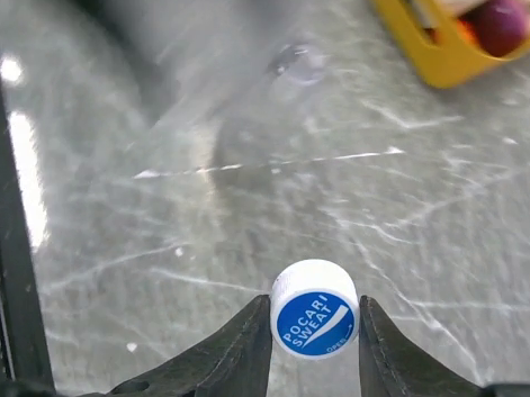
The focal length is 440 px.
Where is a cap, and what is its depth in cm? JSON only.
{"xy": [315, 303], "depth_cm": 13.5}
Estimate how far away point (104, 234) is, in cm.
44.1
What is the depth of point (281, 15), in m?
0.53
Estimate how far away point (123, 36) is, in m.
0.46
